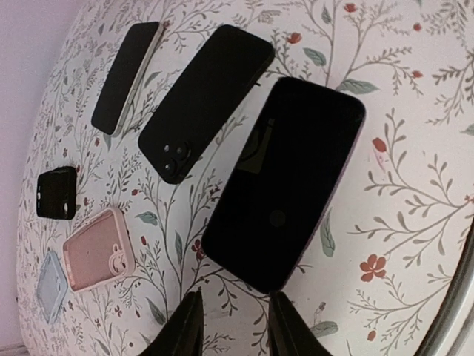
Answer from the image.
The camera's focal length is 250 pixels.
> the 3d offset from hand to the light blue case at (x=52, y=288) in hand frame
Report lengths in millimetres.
left: 308, down: 223, forward: 141
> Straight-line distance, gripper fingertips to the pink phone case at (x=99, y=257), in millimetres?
227
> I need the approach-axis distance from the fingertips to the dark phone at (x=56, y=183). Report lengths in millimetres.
217
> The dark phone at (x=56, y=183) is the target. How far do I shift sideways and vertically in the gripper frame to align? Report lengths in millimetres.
left: 271, down: 62
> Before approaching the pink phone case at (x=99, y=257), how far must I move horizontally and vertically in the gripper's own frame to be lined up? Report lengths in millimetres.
left: 157, down: 108
